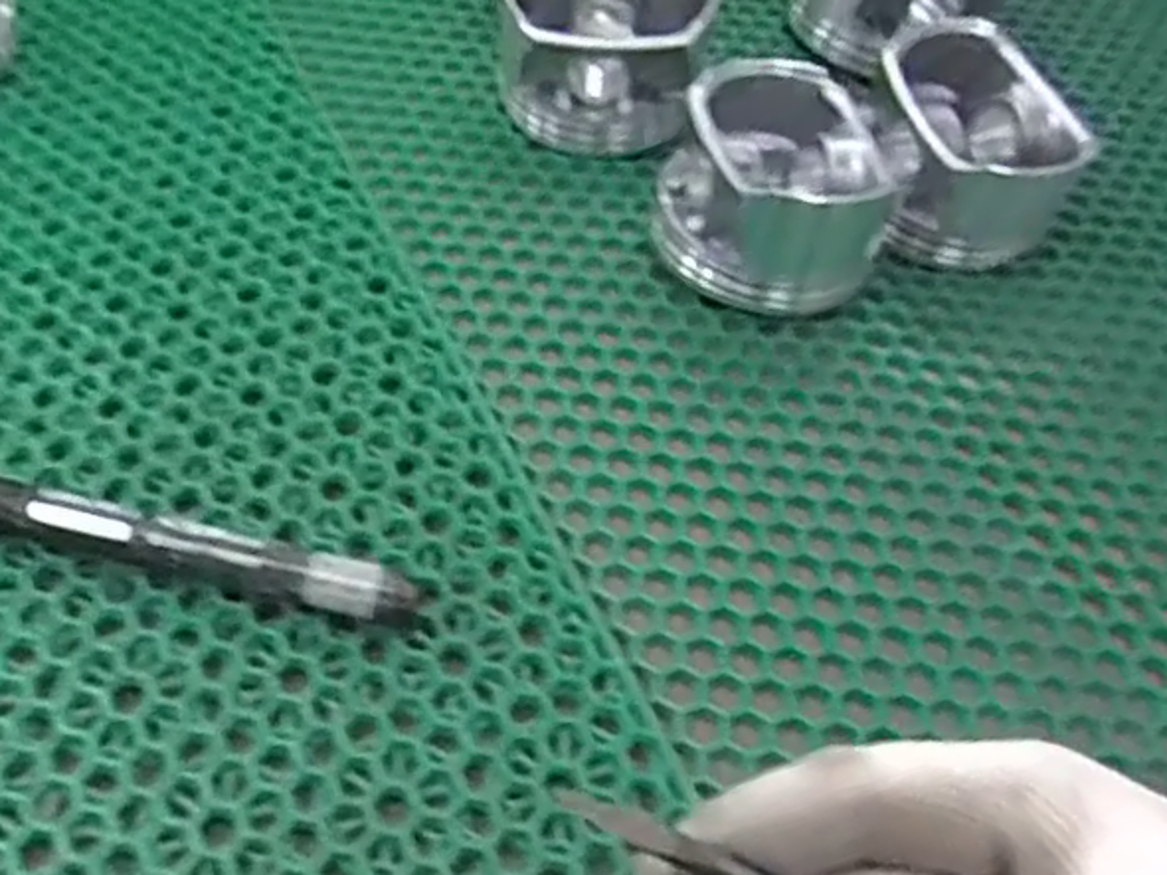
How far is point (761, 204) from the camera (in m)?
0.379
